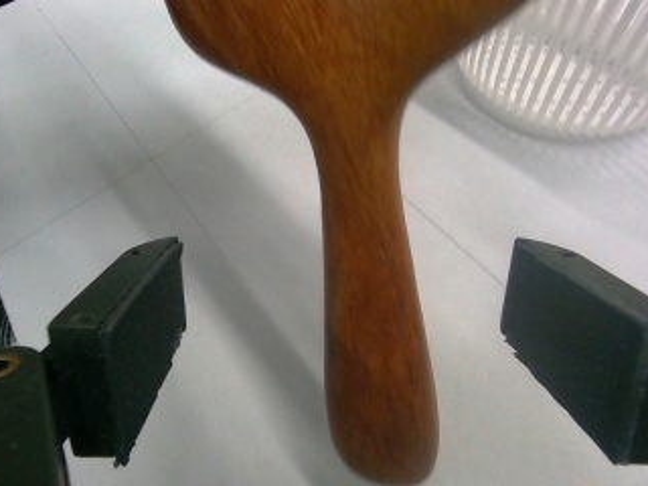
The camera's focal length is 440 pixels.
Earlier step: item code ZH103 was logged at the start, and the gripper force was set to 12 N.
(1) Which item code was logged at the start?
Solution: The item code logged at the start was ZH103.
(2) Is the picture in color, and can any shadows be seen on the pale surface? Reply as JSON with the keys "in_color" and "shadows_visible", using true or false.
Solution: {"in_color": true, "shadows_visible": true}
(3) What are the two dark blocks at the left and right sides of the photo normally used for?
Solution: They are gripper fingers, normally used to close on objects and hold them.
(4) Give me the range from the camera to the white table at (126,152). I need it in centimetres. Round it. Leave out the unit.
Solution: 27
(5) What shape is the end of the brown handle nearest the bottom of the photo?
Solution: The end of the handle is smoothly rounded.
